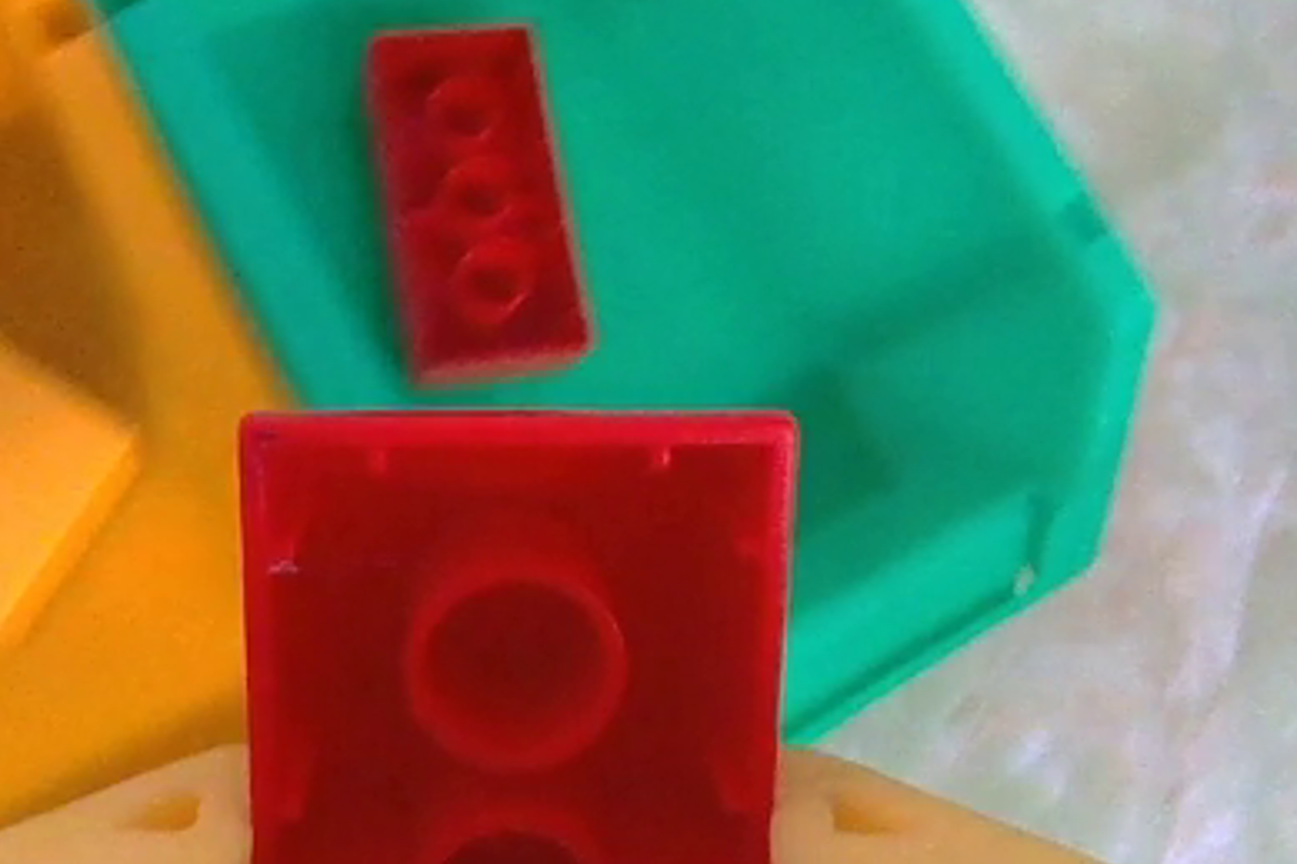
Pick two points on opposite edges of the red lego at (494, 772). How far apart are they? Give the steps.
Physical size ≈ 2.9 cm
Endpoints: (255, 772), (771, 772)
Apparent size = 771 − 255 = 516 px
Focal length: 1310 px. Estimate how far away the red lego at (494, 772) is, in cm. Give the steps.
Distance = focal length × physical size / apparent size = 1310 × 2.9 / 516 = 7.4 cm
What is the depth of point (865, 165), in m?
0.230
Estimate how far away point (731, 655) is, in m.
0.074
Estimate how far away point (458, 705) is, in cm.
7.3
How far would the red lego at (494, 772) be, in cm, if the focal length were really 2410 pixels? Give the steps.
Distance = focal length × physical size / apparent size = 2410 × 2.9 / 516 = 13.5 cm
